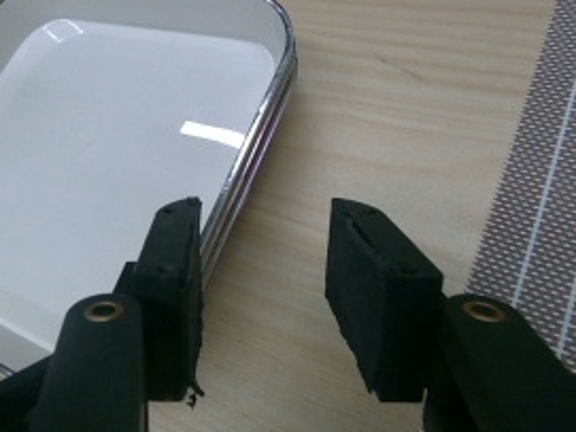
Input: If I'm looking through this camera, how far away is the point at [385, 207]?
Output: ~15.9 centimeters
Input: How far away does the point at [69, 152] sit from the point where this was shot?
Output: ~18.5 centimeters
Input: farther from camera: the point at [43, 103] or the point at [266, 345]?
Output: the point at [43, 103]
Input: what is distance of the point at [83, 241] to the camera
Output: ~16.8 centimeters
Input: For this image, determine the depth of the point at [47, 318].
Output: ~15.9 centimeters
